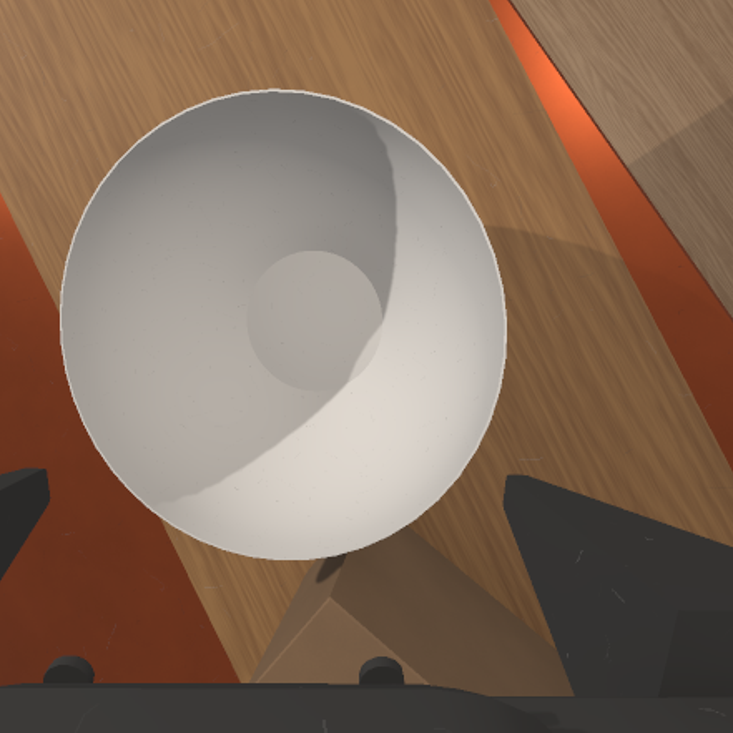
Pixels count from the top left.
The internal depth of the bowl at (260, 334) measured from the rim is 8.4 cm.
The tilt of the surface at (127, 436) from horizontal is 75°.
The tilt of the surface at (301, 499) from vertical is 33°.
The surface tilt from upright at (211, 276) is 50°.
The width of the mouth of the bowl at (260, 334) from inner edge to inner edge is 20.6 cm.
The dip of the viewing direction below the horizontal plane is 77°.
